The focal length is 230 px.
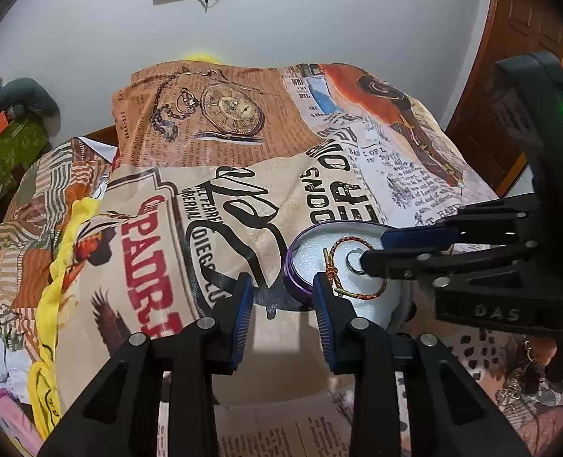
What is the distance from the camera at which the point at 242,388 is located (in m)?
0.125

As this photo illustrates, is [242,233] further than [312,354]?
Yes

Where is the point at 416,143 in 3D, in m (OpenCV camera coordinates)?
(0.293, -0.182, 0.417)

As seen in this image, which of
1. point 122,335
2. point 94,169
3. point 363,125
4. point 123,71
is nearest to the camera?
point 122,335

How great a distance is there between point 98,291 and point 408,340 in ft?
0.676

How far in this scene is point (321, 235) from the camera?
6.93 inches

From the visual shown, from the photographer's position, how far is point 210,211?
21.2cm

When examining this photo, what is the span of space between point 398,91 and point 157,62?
1.101 metres

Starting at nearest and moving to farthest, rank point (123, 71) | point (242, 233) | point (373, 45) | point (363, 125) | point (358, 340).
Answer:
1. point (358, 340)
2. point (242, 233)
3. point (363, 125)
4. point (123, 71)
5. point (373, 45)

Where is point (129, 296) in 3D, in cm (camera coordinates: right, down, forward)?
(-11.3, 5.2, 14.1)

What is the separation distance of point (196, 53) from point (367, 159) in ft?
3.656

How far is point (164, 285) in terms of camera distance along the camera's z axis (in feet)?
0.495

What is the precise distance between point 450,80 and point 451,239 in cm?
217.1

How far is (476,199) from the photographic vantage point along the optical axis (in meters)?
0.250

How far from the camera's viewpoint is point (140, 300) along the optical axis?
0.141 m

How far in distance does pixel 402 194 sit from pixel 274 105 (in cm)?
34.6

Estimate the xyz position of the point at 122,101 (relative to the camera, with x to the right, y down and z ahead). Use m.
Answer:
(-0.292, -0.228, 0.302)

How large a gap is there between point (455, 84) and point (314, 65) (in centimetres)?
179.7

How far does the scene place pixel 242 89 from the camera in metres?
0.433

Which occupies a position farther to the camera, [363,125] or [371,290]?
[363,125]

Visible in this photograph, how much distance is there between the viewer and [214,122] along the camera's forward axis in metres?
0.355

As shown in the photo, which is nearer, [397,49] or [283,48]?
[283,48]

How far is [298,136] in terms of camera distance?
415 mm
